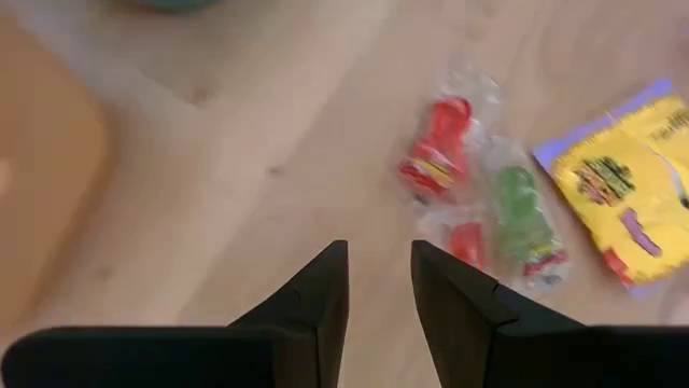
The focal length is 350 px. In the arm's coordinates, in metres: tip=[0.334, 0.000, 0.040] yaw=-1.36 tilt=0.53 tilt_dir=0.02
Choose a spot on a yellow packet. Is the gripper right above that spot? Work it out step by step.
Yellow packet: pixel (623, 194)
Going straight down, the gripper lands at: (358, 258)
Offset right in the image ≈ 0.122 m
Offset up in the image ≈ 0.028 m
Image right, in the arm's axes = (cos(yaw), sin(yaw)) = (cos(-1.36), sin(-1.36)) = (0.209, -0.978)
Image up, in the arm's axes = (-sin(yaw), cos(yaw)) = (0.978, 0.209)
Move = offset right × image right + offset up × image up = 0.122 × (0.209, -0.978) + 0.028 × (0.978, 0.209) = (0.053, -0.113) m
Goal = tip + move = (0.334, 0.000) + (0.053, -0.113) = (0.387, -0.113) m
Length of the move = √(0.053² + (-0.113)²) = 0.125 m
Lined up (within 0.02 m)? 0.125 ≥ 0.02, so no
